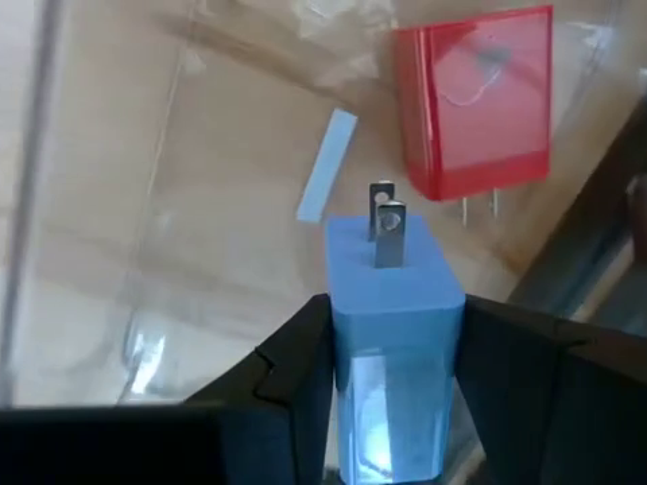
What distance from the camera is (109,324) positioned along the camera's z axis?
7.17 inches

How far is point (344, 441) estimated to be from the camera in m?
0.098

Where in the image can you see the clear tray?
(142, 256)

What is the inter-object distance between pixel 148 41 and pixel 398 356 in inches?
4.91

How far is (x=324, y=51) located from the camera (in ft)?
0.497

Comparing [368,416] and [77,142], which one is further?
[77,142]

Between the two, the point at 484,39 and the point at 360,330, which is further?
the point at 484,39

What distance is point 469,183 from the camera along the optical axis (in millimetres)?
151

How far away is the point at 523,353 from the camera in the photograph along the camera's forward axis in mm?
66

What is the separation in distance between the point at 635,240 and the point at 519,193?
0.049 meters

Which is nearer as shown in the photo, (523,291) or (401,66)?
(401,66)

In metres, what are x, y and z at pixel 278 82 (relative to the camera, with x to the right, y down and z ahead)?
(-0.015, -0.056, 0.154)

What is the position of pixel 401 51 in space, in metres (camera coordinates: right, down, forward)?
(0.027, -0.067, 0.151)

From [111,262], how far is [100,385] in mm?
61

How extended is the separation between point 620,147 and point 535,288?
72mm

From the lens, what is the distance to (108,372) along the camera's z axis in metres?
0.192

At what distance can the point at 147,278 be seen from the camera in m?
0.176

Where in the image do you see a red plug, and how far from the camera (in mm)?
(479, 100), 140 mm

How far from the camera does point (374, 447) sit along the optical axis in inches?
3.88
